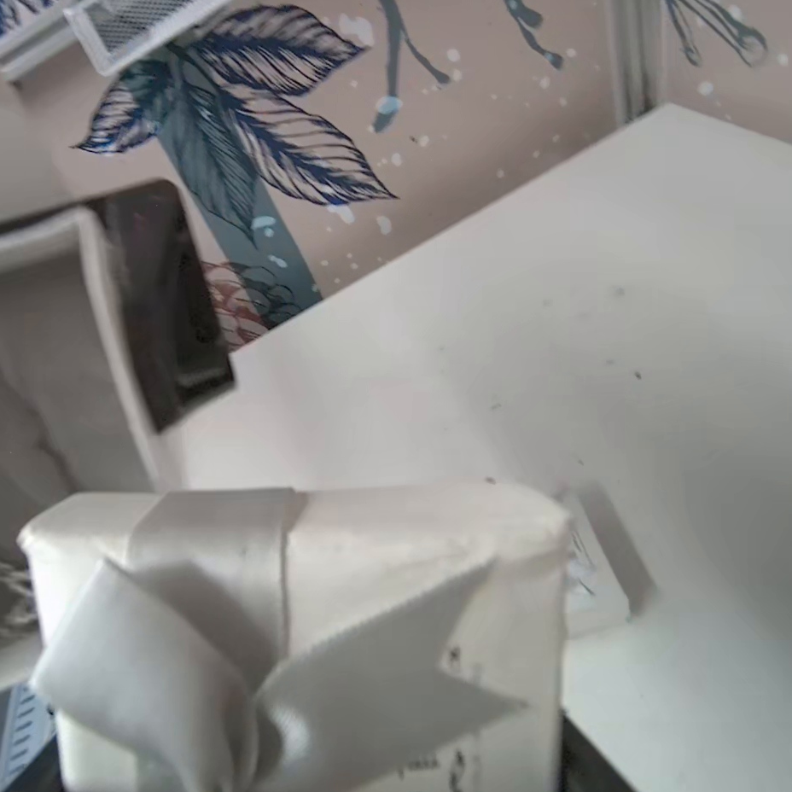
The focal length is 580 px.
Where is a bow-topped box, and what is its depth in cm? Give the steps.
Position in the image: (304, 655)
Opposite edges: (51, 704), (559, 704)
Apparent size = 559 - 51 = 508 px
True size ≈ 6.8 cm
Depth = focal length * true size / apparent size = 580 * 6.8 / 508 = 7.8 cm
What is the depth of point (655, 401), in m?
0.43
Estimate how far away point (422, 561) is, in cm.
7.5
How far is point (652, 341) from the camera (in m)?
0.47
